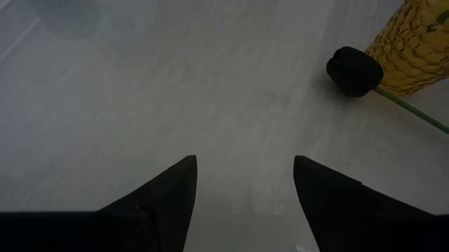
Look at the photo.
Prompt: Must the jaws be moved left so they line up with the black tulip at pixel (x=354, y=70)? Write 1 for yes and 0 for no.
Response: 0

Prompt: Report the depth value at the black tulip at pixel (x=354, y=70).
Response: About 18.4 centimeters.

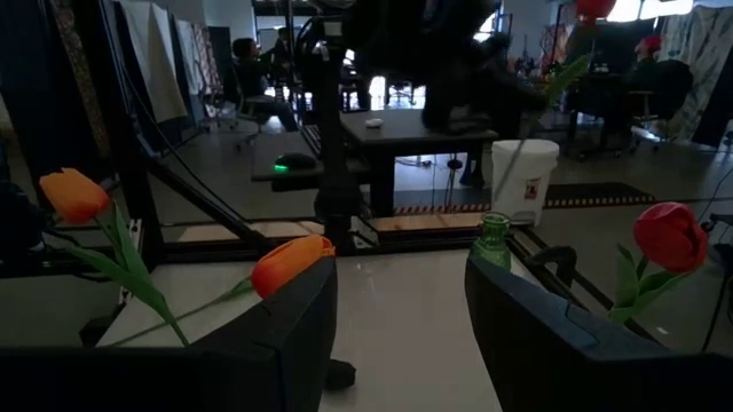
Prompt: Must the jaws be moved left so they line up with the red flower at pixel (x=671, y=238)? Write 1 for yes and 0 for no.
Response: 0

Prompt: Report the depth value at the red flower at pixel (x=671, y=238).
Response: About 20.5 centimeters.

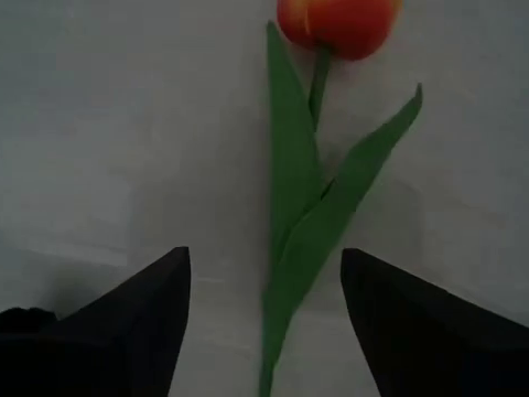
Prompt: Must the jaws be moved left so they line up with the orange tulip at pixel (x=337, y=22)? Write 1 for yes and 0 for no.
Response: 0

Prompt: Report the depth value at the orange tulip at pixel (x=337, y=22).
Response: About 10.0 centimeters.

